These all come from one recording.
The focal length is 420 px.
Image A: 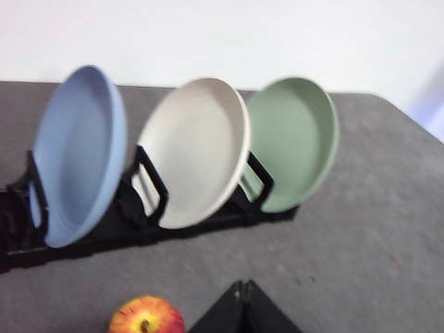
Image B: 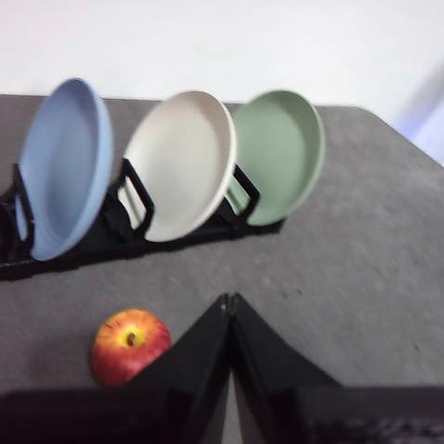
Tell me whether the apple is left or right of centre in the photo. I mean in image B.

left

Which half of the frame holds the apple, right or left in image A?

left

